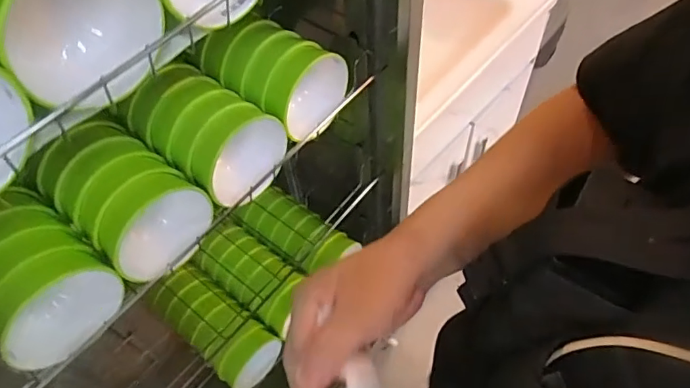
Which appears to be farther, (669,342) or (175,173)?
(175,173)

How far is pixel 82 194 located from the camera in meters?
0.51

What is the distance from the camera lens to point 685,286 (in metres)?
0.23

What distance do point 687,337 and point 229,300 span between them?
2.678ft

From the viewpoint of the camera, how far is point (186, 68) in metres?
0.61

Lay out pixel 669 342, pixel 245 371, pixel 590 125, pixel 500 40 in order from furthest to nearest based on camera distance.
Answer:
1. pixel 500 40
2. pixel 245 371
3. pixel 590 125
4. pixel 669 342

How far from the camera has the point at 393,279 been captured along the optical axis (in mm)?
374

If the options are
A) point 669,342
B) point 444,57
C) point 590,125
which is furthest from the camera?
point 444,57

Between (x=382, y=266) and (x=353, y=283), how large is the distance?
25 mm

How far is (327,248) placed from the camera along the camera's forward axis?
97.7cm

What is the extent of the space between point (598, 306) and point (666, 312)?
0.03 m

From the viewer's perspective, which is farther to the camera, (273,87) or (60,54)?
(273,87)

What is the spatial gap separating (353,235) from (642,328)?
79.7 cm

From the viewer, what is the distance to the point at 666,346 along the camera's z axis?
0.766ft

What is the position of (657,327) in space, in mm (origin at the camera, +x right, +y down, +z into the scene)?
(145, 62, 241)

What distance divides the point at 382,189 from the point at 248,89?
46.3cm

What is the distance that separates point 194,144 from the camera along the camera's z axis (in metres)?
0.54

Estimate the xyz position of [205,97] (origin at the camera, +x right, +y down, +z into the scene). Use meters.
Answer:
(-0.149, -0.103, 0.556)

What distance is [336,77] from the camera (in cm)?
63.3

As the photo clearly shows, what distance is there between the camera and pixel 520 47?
1.22 meters

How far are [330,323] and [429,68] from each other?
107.1cm

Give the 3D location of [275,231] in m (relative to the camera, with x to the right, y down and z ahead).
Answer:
(-0.124, 0.066, 0.928)

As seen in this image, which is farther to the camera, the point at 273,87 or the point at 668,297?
the point at 273,87
